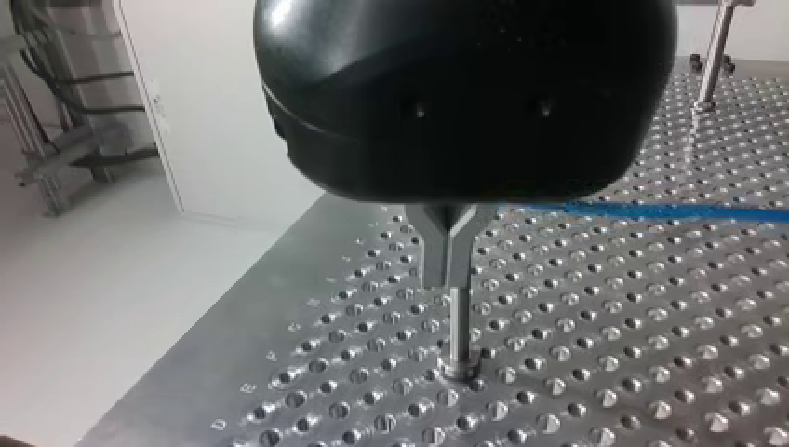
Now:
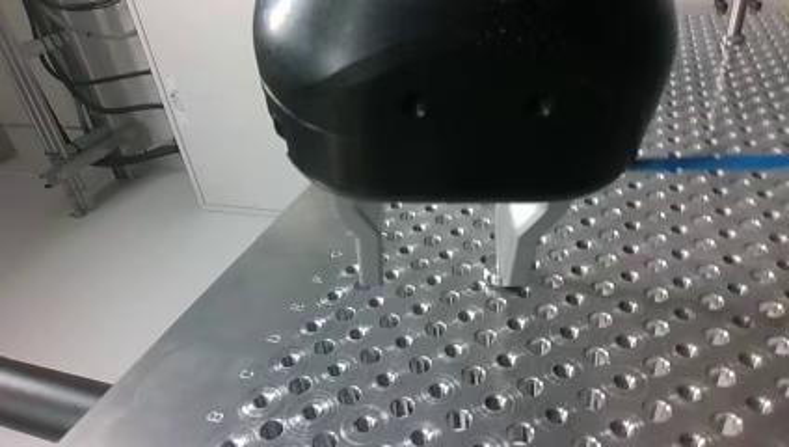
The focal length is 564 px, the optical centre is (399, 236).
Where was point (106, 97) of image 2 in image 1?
[88, 97]
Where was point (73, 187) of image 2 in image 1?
[48, 186]
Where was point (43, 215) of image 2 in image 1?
[17, 212]
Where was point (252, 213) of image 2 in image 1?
[230, 222]
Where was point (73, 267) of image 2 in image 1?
[44, 269]
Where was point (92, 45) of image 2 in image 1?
[76, 44]
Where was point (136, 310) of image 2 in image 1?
[106, 317]
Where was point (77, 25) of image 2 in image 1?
[61, 22]
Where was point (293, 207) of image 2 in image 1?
[256, 268]
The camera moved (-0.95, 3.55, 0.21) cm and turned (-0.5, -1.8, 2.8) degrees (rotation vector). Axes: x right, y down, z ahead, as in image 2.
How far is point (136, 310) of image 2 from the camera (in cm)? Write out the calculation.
Match in image 1: (106, 317)
Lens distortion: small
Without the rotation = (106, 317) rotated by (0.5, 1.8, -2.8) degrees = (133, 324)
Disparity in y = 324 - 310 = 14 px
Pixels from centre = 324 - 236 = 88 px
Depth = (focal length · move down - pixels from centre · move ahead) / disparity = (564 · 3.55 - 88 · 0.21) / 14 = (2002.2 - 18.48) / 14 = 1983.72 / 14 = 141.7 cm
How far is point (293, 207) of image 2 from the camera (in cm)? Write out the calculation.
Match in image 1: (256, 268)
Lens distortion: small
Without the rotation = (256, 268) rotated by (0.5, 1.8, -2.8) degrees = (276, 269)
Disparity in y = 269 - 207 = 62 px
Pixels from centre = 269 - 236 = 33 px
Depth = (focal length · move down - pixels from centre · move ahead) / disparity = (564 · 3.55 - 33 · 0.21) / 62 = (2002.2 - 6.93) / 62 = 1995.27 / 62 = 32.2 cm
